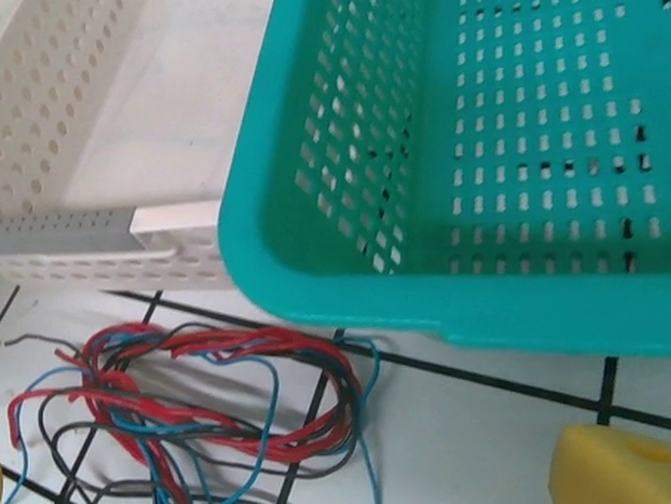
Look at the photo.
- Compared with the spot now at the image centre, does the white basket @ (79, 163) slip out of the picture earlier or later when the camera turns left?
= later
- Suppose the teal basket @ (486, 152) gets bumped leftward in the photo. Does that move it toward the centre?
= yes
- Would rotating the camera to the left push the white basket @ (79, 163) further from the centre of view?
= no
